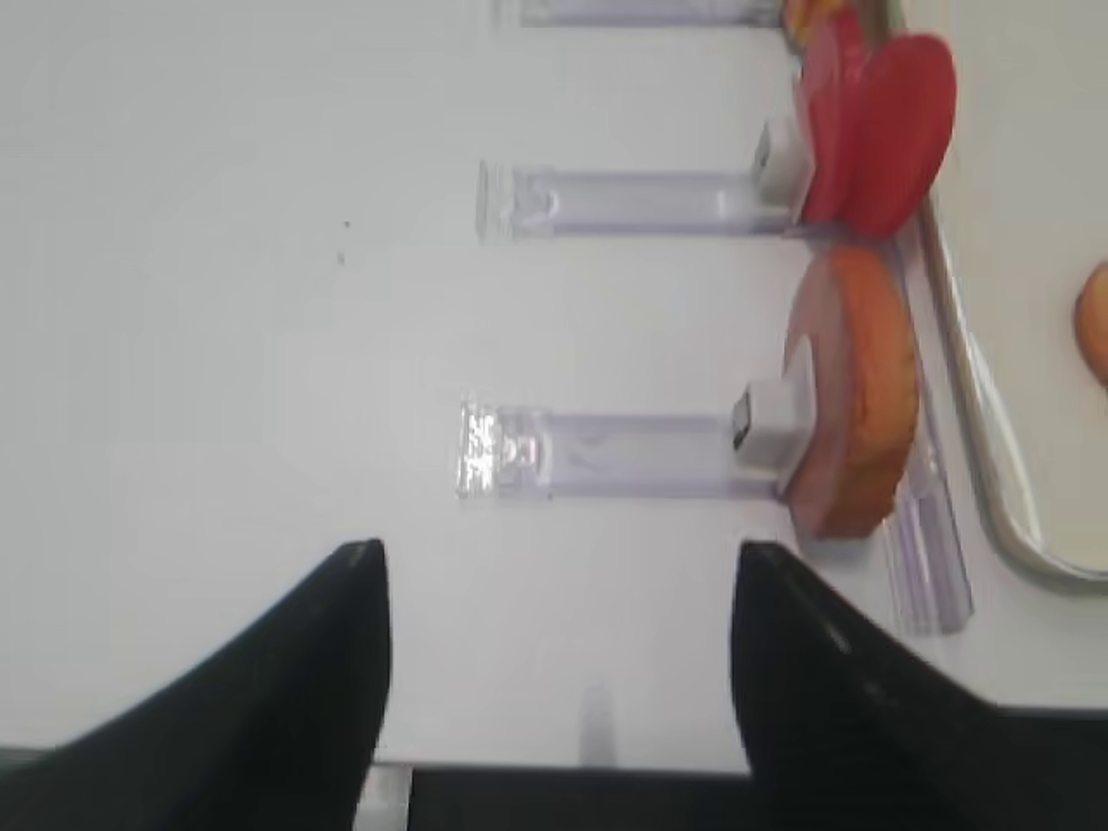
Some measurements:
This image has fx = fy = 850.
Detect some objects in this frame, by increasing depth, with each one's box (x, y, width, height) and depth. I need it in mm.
orange round disc: [784, 248, 135, 290]; 253 mm
clear plastic tube: [885, 417, 88, 218]; 313 mm
clear plastic tube: [457, 402, 319, 97]; 343 mm
beige tray: [893, 0, 215, 582]; 390 mm
clear plastic tube: [476, 164, 320, 77]; 402 mm

